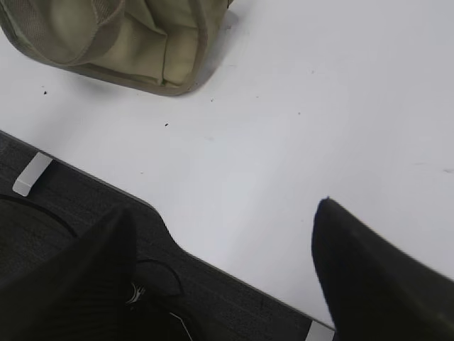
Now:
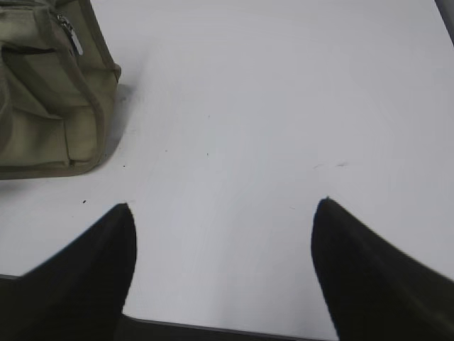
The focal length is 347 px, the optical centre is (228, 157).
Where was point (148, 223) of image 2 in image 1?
[220, 165]
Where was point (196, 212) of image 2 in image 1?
[270, 169]
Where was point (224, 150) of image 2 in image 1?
[318, 113]
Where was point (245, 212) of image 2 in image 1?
[321, 187]
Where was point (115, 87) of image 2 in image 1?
[224, 12]
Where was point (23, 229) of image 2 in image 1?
[106, 132]
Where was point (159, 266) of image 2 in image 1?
[220, 211]
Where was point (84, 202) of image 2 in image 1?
[166, 125]
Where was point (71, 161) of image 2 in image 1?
[163, 80]
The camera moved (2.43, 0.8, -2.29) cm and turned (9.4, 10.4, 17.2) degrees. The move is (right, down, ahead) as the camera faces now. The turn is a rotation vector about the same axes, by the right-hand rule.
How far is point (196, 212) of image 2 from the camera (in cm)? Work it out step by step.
Match in image 1: (270, 169)
Lens distortion: small
With the camera's turn undone = (270, 169) rotated by (-9.4, -10.4, -17.2) degrees = (218, 222)
Shift in x = 218 − 196 = 22 px
Pixels from centre = 218 − 228 = -10 px
Depth = (focal length × move right − pixels from centre × move ahead) ÷ shift = (347 × 2.43 − (-10) × (-2.29)) ÷ 22 = (843.21 − 22.9) ÷ 22 = 820.31 ÷ 22 = 37.3 cm
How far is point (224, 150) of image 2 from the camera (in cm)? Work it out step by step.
Match in image 1: (318, 113)
Lens distortion: small
With the camera's turn undone = (318, 113) rotated by (-9.4, -10.4, -17.2) degrees = (245, 155)
Shift in x = 245 − 224 = 21 px
Pixels from centre = 245 − 228 = 17 px
Depth = (focal length × move right − pixels from centre × move ahead) ÷ shift = (347 × 2.43 − 17 × (-2.29)) ÷ 21 = (843.21 − (-38.93)) ÷ 21 = 882.14 ÷ 21 = 42.0 cm
